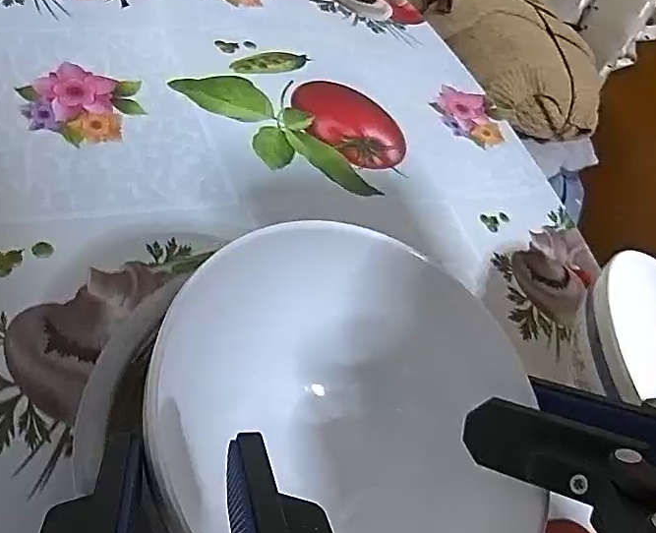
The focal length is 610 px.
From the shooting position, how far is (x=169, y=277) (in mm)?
216

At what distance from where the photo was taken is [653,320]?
0.279 m

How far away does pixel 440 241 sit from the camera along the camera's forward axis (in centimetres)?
29.9

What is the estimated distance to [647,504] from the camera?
10.8 cm

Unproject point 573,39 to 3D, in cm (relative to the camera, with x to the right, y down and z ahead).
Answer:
(33.7, -29.2, 71.3)

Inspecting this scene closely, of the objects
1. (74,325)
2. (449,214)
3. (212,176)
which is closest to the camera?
(74,325)

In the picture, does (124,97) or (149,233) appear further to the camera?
(124,97)

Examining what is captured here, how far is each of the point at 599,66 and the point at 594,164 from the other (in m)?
0.164

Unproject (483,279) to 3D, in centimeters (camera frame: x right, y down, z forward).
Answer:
(7.9, 0.6, 29.8)

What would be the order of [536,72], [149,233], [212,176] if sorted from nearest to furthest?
[149,233], [212,176], [536,72]

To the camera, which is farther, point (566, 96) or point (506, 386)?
point (566, 96)

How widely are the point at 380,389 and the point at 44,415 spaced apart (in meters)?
0.105

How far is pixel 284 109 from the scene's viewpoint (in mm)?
305

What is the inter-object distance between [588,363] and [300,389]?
0.426 feet

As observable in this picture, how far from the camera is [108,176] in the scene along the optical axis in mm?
230

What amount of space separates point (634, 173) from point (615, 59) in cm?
20.7

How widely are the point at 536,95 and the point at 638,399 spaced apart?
0.496 m

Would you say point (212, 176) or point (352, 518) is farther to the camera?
point (212, 176)

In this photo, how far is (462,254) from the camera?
0.302 m

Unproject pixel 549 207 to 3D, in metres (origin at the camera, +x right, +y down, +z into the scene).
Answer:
(0.139, -0.036, 0.358)

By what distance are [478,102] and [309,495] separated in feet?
1.008

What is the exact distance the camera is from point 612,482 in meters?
0.119

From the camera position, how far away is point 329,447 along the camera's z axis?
17.9 cm
